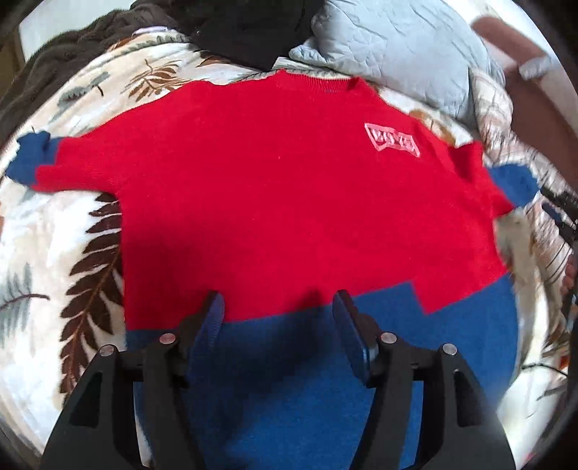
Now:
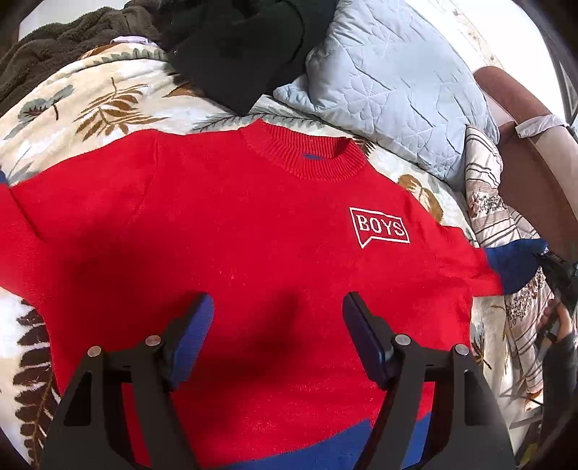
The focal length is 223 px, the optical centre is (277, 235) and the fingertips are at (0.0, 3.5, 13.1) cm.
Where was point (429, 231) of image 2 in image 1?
[439, 150]
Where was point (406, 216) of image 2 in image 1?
[416, 135]
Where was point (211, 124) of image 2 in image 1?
[243, 78]
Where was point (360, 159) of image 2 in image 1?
[369, 91]
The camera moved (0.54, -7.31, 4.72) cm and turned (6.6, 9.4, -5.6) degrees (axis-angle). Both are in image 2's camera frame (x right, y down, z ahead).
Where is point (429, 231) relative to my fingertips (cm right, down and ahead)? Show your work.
Match in image 1: (439, 150)
Lens distortion: too large to triangulate
Estimated depth ≈ 26.8 cm
Right of the camera ≈ 22.0 cm
Down from the camera ≈ -0.6 cm
From the fingertips = (right, down, depth) - fingertips = (22.0, -0.6, 26.8) - (0.0, 3.5, 13.1) = (22.0, -4.1, 13.7) cm
Between the fingers? no
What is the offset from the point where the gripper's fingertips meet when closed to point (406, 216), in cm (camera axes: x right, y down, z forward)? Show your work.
Match in image 1: (416, 135)
Lens distortion: too large to triangulate
Estimated depth ≈ 26.1 cm
Right of the camera ≈ 17.1 cm
Down from the camera ≈ -2.6 cm
From the fingertips = (right, down, depth) - fingertips = (17.1, -2.6, 26.1) - (0.0, 3.5, 13.1) = (17.1, -6.1, 13.0) cm
Between the fingers? no
